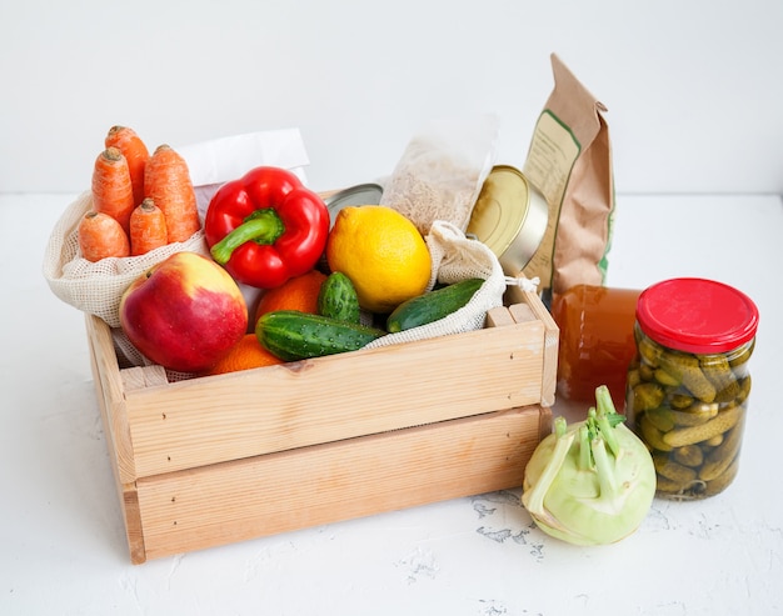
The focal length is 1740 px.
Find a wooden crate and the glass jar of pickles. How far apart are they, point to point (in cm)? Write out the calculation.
Wooden crate: at (323, 434), depth ≈ 119.6 cm
Glass jar of pickles: at (691, 381), depth ≈ 120.0 cm
Offset across the image ≈ 25.6 cm
Depth offset = 120.0 - 119.6 = 0.4 cm
Distance = sqrt(offset across the image^2 + depth offset^2) = sqrt(25.6^2 + 0.4^2) = 25.6 cm
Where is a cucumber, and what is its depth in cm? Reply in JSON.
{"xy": [310, 335], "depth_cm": 118.0}
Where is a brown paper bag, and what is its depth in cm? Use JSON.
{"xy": [570, 186], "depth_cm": 137.4}
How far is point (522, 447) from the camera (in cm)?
125.1
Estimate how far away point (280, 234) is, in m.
1.256
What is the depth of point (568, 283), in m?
1.411
